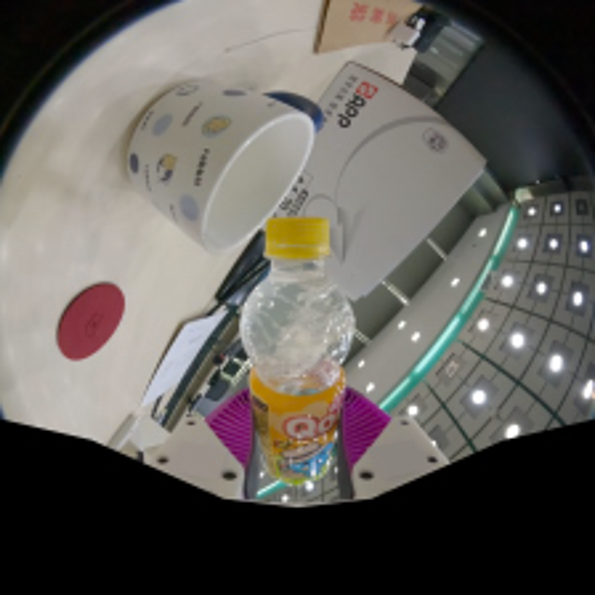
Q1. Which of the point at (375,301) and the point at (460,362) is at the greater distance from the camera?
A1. the point at (375,301)

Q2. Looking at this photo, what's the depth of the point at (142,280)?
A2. 0.2 m

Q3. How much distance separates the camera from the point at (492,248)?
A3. 2.8 m

